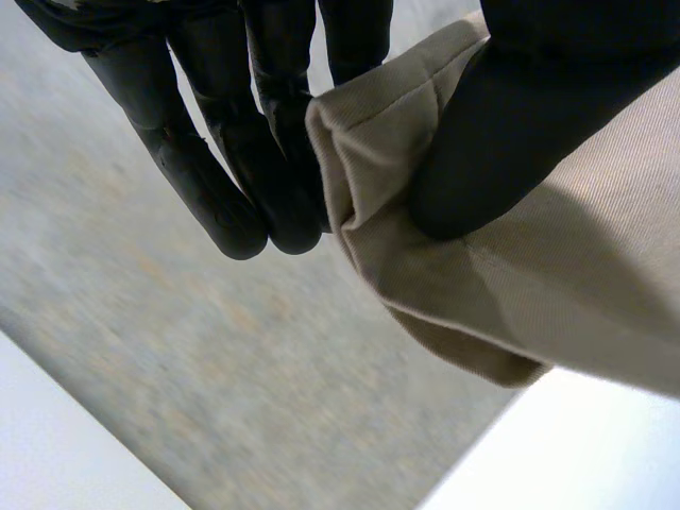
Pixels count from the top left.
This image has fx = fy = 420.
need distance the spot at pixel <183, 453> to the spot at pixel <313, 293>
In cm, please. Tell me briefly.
It comes to 33 centimeters.
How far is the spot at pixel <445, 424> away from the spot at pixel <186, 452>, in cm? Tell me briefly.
~43 centimeters
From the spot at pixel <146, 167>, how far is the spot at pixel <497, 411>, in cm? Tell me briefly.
Approximately 72 centimeters.
